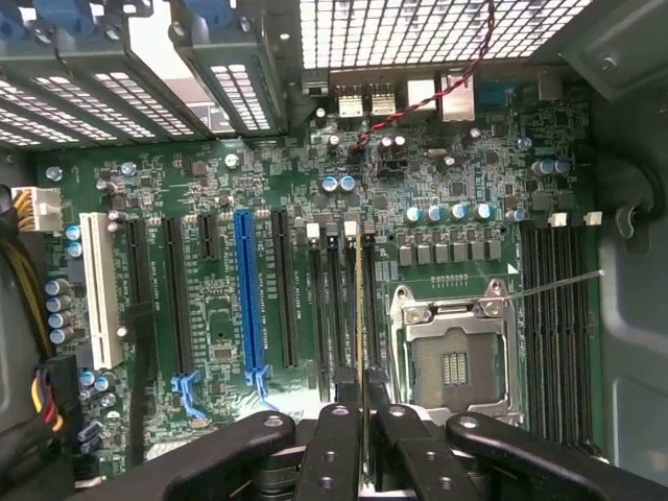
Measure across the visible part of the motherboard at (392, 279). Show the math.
Actual size ≈ 31.8 cm
Opposite edges: (53, 306), (596, 263)
Size in the image = √((596 - 53)² + (306 - 263)²) = 545 px
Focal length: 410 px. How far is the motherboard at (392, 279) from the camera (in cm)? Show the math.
Depth = focal length × actual size / size in the image = 410 × 31.8 / 545 = 23.9 cm
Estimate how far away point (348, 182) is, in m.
0.234
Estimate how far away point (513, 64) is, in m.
0.209
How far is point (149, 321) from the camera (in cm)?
22.7
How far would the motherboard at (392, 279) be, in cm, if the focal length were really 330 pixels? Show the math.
Depth = focal length × actual size / size in the image = 330 × 31.8 / 545 = 19.3 cm
